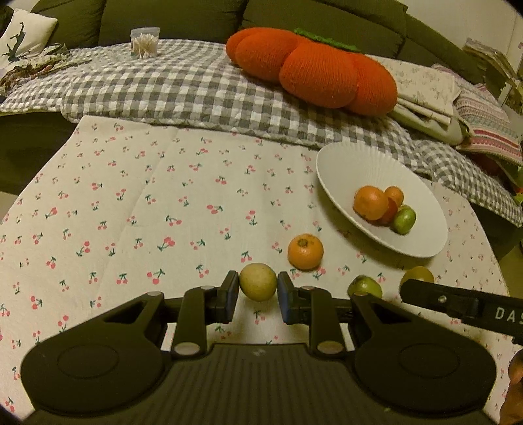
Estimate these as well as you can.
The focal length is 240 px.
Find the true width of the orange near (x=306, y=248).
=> 0.034 m
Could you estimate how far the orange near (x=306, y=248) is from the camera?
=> 0.221 m
